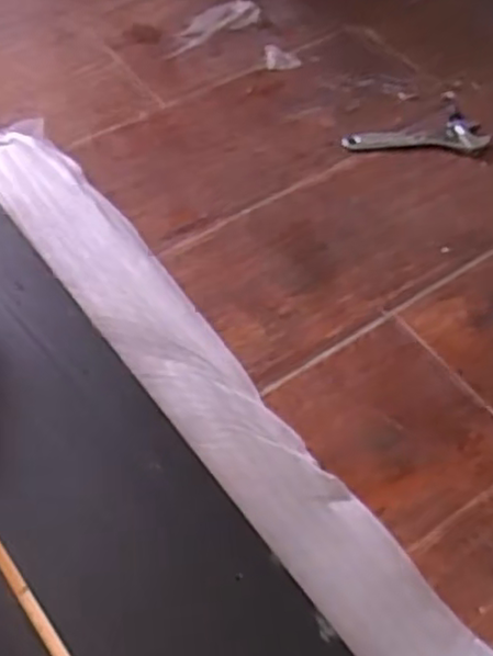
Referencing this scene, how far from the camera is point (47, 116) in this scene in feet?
2.431

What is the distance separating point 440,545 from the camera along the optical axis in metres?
0.517

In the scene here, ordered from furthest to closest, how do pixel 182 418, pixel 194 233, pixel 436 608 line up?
1. pixel 194 233
2. pixel 182 418
3. pixel 436 608

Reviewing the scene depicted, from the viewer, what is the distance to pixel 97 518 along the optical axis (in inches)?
18.98

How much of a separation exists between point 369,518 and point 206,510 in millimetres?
123

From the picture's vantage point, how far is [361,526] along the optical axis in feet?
1.709

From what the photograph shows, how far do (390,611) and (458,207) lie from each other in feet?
1.274

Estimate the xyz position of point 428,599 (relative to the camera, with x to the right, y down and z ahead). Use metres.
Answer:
(0.125, 0.187, 0.495)

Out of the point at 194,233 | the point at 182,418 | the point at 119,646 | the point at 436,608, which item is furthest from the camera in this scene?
the point at 194,233

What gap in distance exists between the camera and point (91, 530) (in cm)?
47.8

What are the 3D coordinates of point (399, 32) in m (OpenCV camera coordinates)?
(0.170, -0.328, 0.864)

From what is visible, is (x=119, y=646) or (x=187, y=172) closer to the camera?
(x=119, y=646)

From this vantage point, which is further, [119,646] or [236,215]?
[236,215]

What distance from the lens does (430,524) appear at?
526 millimetres

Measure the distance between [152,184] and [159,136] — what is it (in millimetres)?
68

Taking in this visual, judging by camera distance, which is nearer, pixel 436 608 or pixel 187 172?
pixel 436 608

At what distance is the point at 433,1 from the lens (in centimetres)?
89.7

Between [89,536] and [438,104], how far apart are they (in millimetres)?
565

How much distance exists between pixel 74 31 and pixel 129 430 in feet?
1.684

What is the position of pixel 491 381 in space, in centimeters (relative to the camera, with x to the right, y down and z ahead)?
(19.7, 4.5, 60.0)

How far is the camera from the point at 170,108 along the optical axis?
0.768 metres

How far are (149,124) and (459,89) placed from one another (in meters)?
0.325

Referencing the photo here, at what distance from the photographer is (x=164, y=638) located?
44.8 centimetres
